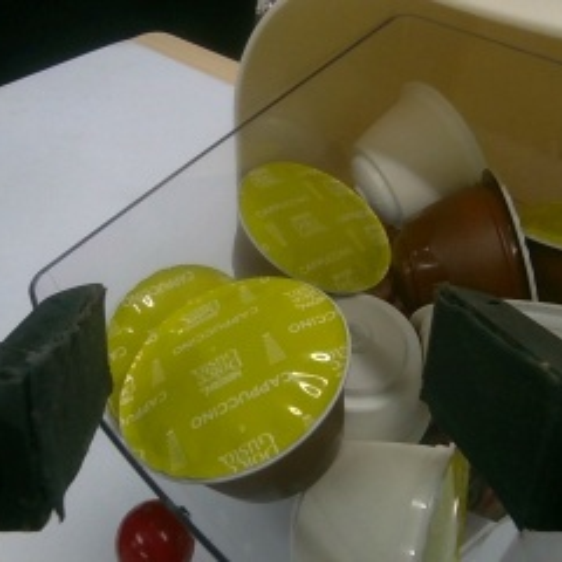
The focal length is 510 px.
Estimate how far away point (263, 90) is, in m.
0.14
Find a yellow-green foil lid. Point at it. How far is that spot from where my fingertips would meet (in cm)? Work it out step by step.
Where the fingertips would meet: at (261, 310), depth ≈ 11.2 cm
Yellow-green foil lid: at (237, 371), depth ≈ 10.7 cm
Ahead = object depth - fingertip depth = 10.7 - 11.2 = -0.5 cm
Right of the fingertips ≈ -0.5 cm
Down from the fingertips ≈ 1.2 cm
Straight-line distance = √(ahead² + right² + down²) = √((-0.5)² + (-0.5)² + 1.2²) = 1.4 cm
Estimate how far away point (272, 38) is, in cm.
13.1
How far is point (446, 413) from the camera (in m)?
0.09
